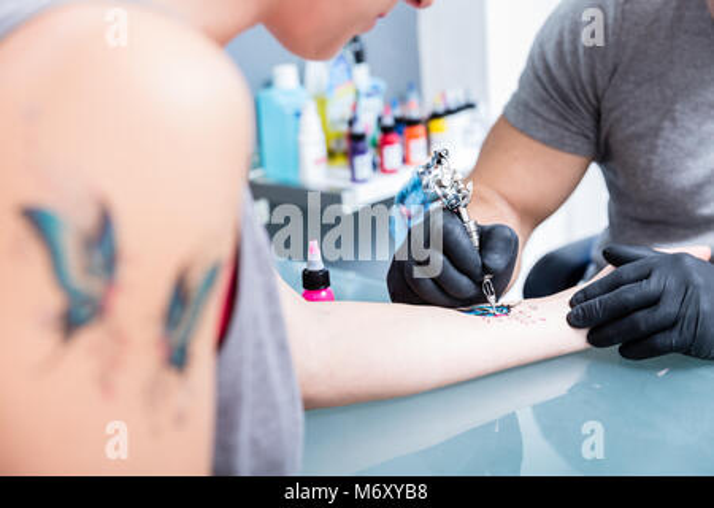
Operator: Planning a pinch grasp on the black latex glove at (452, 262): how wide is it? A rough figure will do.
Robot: about 3 inches
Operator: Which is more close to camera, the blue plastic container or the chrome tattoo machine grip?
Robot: the chrome tattoo machine grip
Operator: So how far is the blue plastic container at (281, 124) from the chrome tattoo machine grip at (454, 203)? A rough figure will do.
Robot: about 31 inches
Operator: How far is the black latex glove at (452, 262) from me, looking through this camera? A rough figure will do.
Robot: about 42 inches
